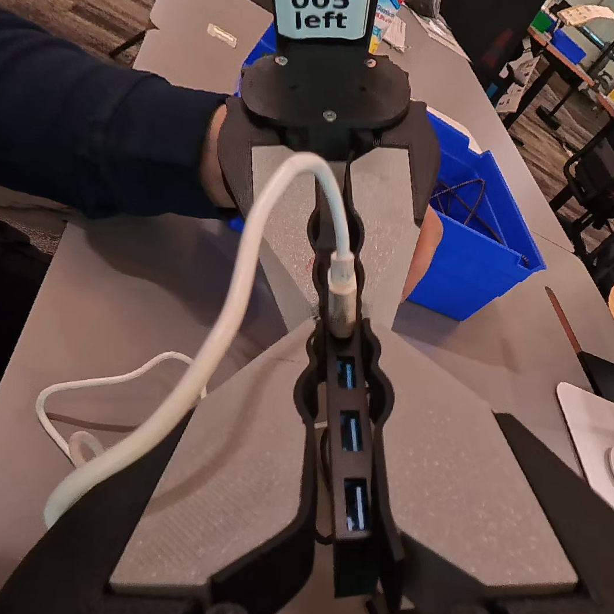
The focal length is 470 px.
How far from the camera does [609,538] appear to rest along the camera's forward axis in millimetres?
62

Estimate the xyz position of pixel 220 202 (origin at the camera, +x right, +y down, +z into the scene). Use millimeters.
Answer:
(-53, -65, 324)

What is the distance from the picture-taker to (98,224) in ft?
1.156

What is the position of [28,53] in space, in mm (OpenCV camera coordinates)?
(-166, -150, 325)

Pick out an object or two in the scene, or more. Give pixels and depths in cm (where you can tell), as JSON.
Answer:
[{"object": "white USB plug", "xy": [342, 291], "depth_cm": 12.5}, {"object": "grey table", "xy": [126, 291], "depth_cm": 32.1}, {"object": "white cable", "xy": [235, 291]}, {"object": "black USB hub", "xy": [352, 436], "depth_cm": 10.9}]

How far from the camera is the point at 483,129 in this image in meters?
1.056

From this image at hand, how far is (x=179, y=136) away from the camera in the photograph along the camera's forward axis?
31.1 cm

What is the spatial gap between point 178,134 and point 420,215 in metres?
0.188

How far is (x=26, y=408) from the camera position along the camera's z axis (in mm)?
244

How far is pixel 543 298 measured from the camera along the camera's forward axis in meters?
0.645

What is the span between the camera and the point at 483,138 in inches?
39.61

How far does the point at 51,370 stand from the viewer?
0.264m
